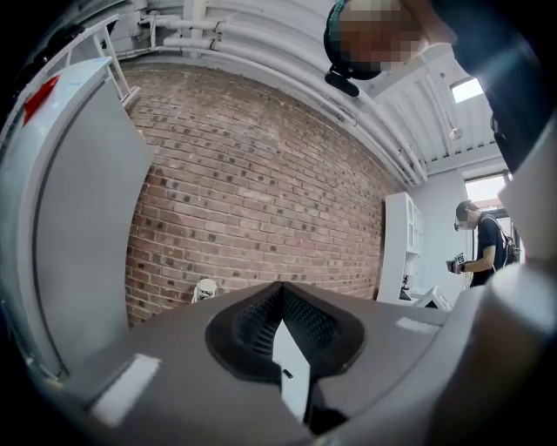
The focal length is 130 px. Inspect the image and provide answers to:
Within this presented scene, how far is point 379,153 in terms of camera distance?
141.8 centimetres

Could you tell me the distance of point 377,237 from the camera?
48.60 inches

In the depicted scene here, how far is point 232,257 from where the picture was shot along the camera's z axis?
66.8cm

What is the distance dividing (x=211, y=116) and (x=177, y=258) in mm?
870

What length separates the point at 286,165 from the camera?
84.2 cm

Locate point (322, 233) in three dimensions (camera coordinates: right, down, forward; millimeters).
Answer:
(308, 86, 916)

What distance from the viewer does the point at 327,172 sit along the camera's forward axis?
989 millimetres

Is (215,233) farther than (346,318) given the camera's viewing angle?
Yes

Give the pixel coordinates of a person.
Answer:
(479, 247)

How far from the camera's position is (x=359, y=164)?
3.946ft

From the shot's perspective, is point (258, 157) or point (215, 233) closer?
point (215, 233)

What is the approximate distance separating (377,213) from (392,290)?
83.1 centimetres

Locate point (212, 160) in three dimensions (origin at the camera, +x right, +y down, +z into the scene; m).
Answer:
(-0.374, -0.338, 0.655)

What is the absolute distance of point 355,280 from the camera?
104.4cm

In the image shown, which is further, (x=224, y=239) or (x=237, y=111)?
(x=237, y=111)

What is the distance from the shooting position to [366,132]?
1.119 meters

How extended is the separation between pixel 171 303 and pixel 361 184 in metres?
1.749

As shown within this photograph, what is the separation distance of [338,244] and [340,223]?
0.168m
